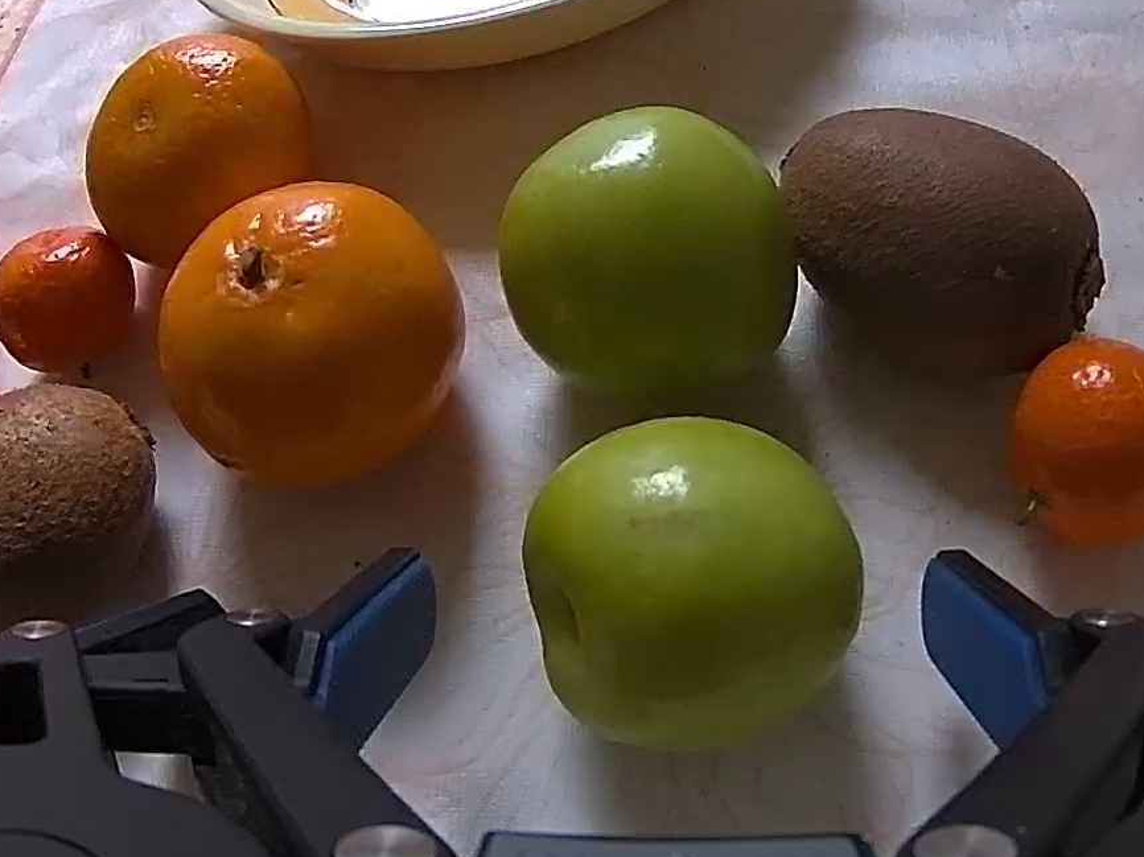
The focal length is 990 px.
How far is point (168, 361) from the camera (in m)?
0.174
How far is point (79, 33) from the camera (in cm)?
29.9
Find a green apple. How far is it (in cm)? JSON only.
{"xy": [690, 560], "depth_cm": 13.4}
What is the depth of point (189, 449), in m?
0.207
